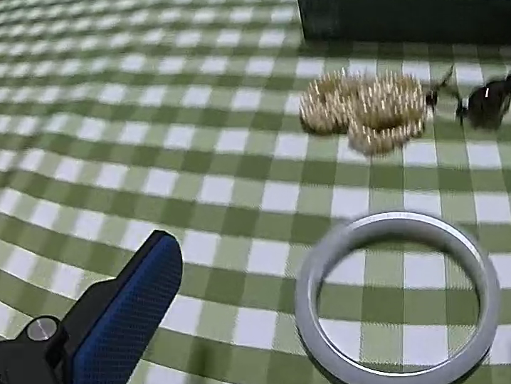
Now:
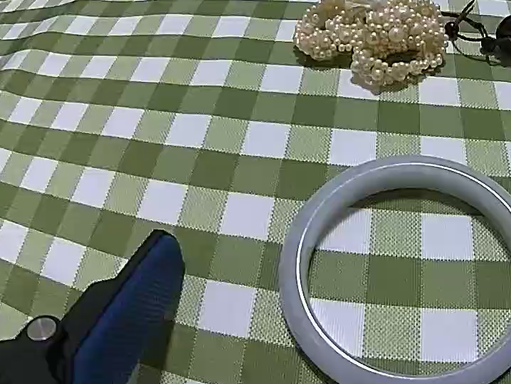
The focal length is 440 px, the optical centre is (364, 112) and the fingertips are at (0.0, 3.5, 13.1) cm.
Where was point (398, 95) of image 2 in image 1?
[386, 159]
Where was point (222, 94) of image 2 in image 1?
[242, 159]
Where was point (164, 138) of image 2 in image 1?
[197, 196]
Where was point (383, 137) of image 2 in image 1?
[373, 194]
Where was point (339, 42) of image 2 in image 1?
[337, 115]
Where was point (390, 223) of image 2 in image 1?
[380, 261]
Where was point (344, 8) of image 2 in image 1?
[341, 85]
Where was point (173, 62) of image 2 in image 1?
[199, 130]
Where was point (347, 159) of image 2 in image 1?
[346, 212]
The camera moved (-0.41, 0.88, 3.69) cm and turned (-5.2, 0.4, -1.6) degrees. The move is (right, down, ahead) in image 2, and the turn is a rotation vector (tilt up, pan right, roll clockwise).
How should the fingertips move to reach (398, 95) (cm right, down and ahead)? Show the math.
Same point in image 1: (386, 159)
Lens distortion: small
With the camera's turn undone = (386, 159) rotated by (5.2, -0.4, 1.6) degrees = (382, 119)
Disparity in y = 119 - 95 = 24 px
Pixels from centre = 119 - 112 = 7 px
Depth = (focal length · move down - pixels from centre · move ahead) / disparity = (440 · 0.88 - 7 · 3.69) / 24 = (387.2 - 25.83) / 24 = 361.37 / 24 = 15.1 cm
Right of the camera = (x - centre x) · depth / focal length = (398 - 364) · 15.1 / 440 = 1.2 cm
Down from the camera = (y - centre y) · depth / focal length = (95 - 112) · 15.1 / 440 = -0.6 cm
Offset = (right, down, depth) - fingertips = (1.2, -0.6, 15.1) - (0.0, 3.5, 13.1) = (1.2, -4.1, 2.0) cm
Between the fingers? no
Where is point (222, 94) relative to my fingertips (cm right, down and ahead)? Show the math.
Same point in image 1: (242, 159)
Lens distortion: too large to triangulate
Depth by eye ≈ 15.6 cm
Right of the camera ≈ -5.2 cm
Down from the camera ≈ -0.7 cm
Offset = (right, down, depth) - fingertips = (-5.2, -0.7, 15.6) - (0.0, 3.5, 13.1) = (-5.2, -4.2, 2.5) cm
Between the fingers? no
